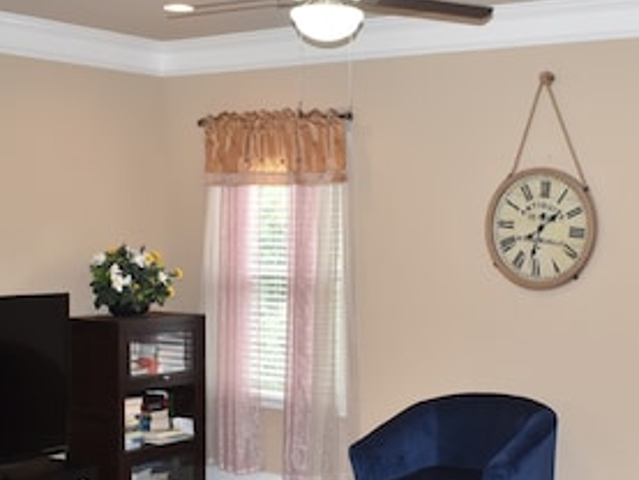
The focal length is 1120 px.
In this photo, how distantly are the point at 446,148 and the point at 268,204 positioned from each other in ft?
4.03

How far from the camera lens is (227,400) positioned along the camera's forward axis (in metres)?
6.84

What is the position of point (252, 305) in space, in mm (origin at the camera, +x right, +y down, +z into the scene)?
(-399, 398, 6796)

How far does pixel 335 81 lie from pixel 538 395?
84.5 inches

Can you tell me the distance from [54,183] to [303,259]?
150cm

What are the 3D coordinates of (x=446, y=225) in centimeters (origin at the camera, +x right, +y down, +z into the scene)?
(69, -8, 607)

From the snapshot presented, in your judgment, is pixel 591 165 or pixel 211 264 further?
pixel 211 264

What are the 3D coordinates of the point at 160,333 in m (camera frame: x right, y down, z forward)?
(-0.92, 0.55, 6.59)

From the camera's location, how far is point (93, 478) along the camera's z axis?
6059mm

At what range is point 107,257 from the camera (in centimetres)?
656

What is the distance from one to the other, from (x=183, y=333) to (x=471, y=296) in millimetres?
1792

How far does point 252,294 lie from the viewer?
22.3ft

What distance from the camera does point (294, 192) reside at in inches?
257

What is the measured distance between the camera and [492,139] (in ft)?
19.4

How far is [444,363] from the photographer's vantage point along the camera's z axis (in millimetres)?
6083

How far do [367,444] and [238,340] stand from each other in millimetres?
1743

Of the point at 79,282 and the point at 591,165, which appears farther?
the point at 79,282

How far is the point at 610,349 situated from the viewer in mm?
5503

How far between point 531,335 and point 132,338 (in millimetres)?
2243

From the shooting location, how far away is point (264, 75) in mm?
6804
